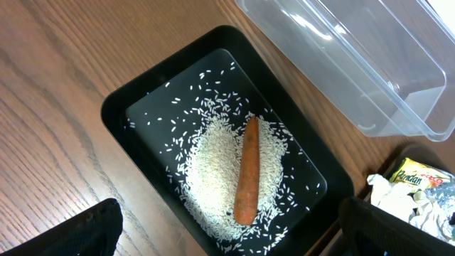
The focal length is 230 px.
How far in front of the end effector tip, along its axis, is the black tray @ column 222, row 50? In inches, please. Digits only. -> 9.8
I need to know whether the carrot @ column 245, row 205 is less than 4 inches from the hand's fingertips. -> Nope
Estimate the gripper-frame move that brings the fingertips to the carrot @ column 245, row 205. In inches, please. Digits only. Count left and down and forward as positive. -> [-0.7, 4.8, 5.0]
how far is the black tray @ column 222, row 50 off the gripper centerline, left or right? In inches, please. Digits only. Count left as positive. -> 0.4
